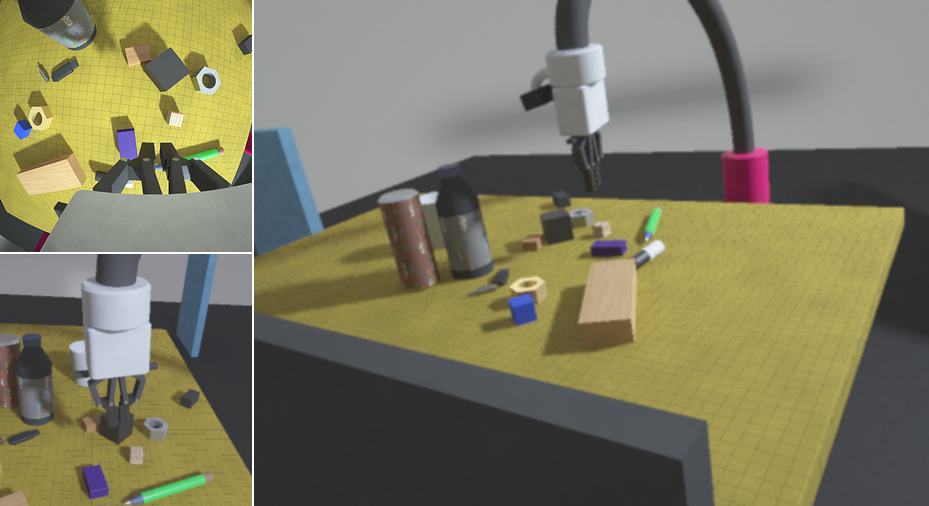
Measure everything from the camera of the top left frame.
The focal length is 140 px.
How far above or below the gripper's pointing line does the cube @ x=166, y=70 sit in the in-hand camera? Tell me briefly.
A correction of 79 millimeters up.
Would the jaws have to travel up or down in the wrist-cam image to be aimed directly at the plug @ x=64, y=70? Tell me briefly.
Shift up.
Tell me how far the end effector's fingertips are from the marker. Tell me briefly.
Estimated at 127 millimeters.
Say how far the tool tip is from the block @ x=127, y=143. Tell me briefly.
82 millimeters from the fingertips.
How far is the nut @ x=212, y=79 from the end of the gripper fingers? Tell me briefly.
That's about 149 millimeters.
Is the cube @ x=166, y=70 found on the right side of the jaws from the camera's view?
Yes.
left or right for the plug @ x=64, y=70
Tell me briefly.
That's left.
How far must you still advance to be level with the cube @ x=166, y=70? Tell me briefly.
Something like 50 millimeters.
